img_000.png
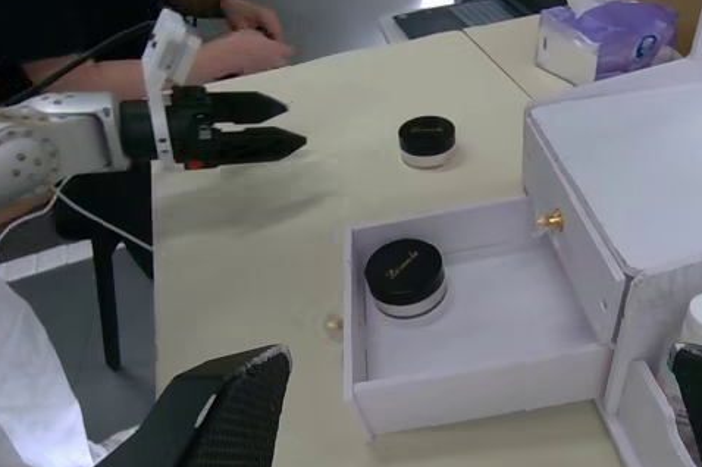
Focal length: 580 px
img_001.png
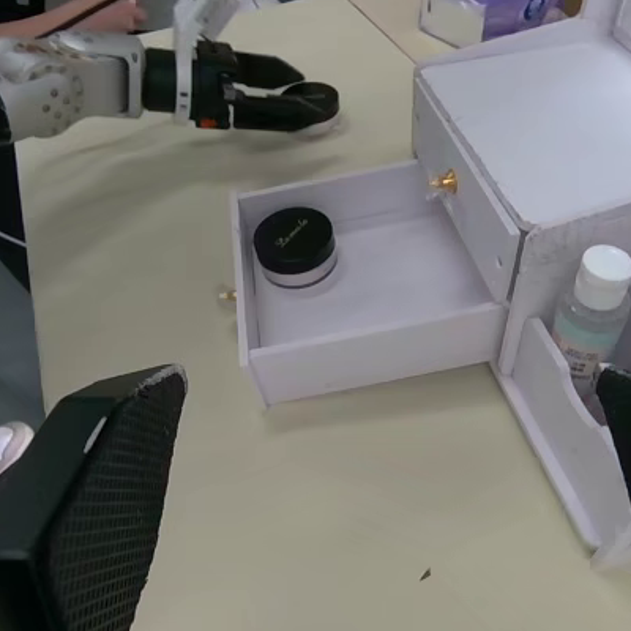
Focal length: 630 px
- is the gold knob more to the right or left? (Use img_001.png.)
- right
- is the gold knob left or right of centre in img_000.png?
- right
